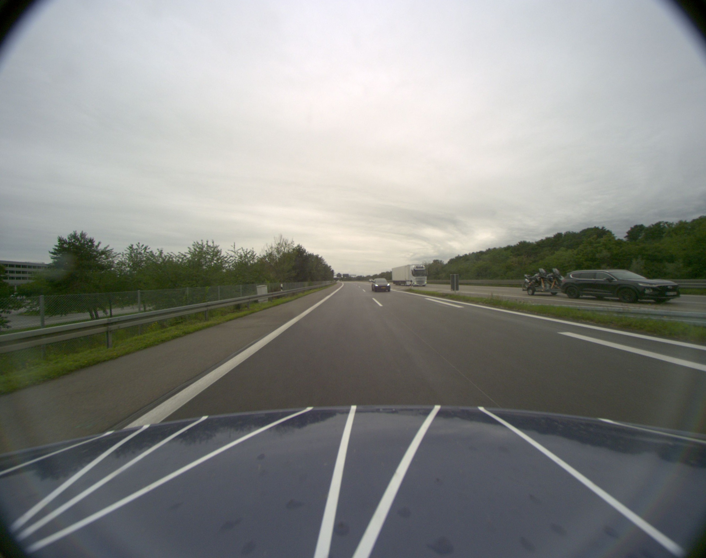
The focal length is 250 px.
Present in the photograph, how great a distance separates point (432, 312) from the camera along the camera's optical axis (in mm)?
11459

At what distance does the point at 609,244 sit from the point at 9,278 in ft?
213

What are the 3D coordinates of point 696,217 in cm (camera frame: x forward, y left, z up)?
(4130, -5701, 1066)

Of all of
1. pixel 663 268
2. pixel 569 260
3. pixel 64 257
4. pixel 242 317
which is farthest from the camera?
pixel 64 257

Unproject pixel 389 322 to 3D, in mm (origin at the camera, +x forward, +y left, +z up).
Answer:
(9126, -1312, -1504)

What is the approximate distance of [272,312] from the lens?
1351 centimetres

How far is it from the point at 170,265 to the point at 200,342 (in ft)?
61.4

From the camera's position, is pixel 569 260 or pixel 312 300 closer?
pixel 312 300

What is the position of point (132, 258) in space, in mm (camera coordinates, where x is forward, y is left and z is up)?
(36786, 32916, 3501)

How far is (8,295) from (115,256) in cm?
1085

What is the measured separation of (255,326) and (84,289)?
105ft

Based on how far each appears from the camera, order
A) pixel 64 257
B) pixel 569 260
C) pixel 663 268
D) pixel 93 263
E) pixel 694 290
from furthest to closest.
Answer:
pixel 64 257 > pixel 93 263 > pixel 569 260 > pixel 663 268 > pixel 694 290

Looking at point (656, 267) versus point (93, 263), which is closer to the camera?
point (656, 267)

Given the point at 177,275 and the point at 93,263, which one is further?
the point at 93,263

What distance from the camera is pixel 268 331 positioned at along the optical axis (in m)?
8.35

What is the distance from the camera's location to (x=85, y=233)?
94.9 ft

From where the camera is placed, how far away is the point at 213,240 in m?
22.9

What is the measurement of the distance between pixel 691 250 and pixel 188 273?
38.7 m

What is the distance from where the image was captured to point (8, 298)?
2623 centimetres

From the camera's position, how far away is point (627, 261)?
21265 millimetres

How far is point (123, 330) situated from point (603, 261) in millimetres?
33834

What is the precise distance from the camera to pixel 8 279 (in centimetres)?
2893

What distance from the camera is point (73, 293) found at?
27.2 meters
